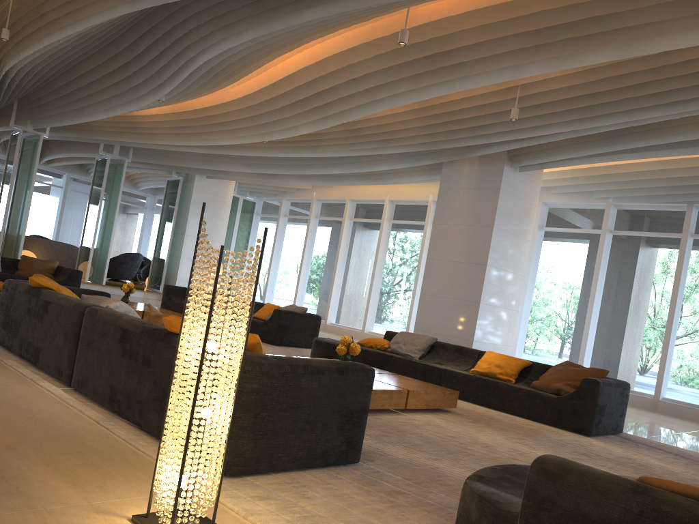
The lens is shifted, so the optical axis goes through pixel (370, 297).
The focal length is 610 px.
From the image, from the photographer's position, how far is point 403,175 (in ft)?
40.3

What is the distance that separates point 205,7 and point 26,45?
334cm

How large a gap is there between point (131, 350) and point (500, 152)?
7.70 m

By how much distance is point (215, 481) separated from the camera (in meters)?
2.21

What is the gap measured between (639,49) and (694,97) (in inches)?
54.5

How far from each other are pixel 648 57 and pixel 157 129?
9845 millimetres

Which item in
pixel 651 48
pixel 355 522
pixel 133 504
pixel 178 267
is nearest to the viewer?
pixel 133 504

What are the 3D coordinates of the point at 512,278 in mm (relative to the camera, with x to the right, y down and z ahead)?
(2441, -324, 10368)

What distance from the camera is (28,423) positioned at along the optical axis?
3.18 metres

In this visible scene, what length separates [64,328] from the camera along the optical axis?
4.23 meters

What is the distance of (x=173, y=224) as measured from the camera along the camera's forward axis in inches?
644

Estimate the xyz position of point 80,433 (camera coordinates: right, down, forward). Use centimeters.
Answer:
(-152, 71, 316)

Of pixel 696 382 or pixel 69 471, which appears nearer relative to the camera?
pixel 69 471

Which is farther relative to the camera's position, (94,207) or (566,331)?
(94,207)

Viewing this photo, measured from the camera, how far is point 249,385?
283cm

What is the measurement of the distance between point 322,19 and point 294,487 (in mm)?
4739

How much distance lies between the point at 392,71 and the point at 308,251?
31.6 feet

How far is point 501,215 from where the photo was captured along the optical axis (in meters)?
9.87

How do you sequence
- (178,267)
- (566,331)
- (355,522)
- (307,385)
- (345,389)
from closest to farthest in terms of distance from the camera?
(355,522)
(307,385)
(345,389)
(566,331)
(178,267)

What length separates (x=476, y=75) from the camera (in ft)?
22.1

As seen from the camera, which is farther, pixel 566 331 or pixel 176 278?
pixel 176 278

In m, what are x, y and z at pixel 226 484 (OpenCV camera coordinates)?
(-0.65, 0.85, 2.75)

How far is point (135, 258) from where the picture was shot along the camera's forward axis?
18918mm
